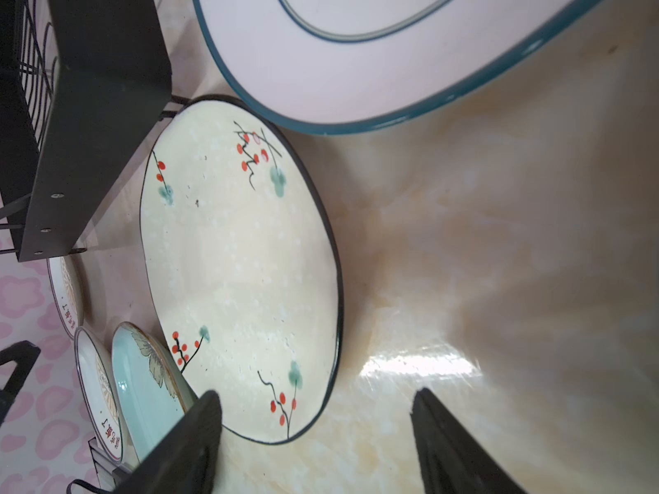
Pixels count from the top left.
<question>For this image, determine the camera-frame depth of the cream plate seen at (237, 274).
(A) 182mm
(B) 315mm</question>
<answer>(A)</answer>
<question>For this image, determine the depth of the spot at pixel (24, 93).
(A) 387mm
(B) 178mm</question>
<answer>(A)</answer>
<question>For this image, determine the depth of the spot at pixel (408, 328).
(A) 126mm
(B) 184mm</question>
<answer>(A)</answer>
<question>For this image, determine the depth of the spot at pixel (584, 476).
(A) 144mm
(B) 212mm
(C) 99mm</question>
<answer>(C)</answer>
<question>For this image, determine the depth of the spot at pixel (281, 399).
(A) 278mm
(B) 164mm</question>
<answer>(B)</answer>
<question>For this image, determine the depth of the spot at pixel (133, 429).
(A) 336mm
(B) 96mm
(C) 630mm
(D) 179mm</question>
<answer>(A)</answer>
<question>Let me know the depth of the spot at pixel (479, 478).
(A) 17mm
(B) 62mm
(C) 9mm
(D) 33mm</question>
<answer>(B)</answer>
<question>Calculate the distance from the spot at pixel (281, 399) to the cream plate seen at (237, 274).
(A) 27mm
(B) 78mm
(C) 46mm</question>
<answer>(B)</answer>
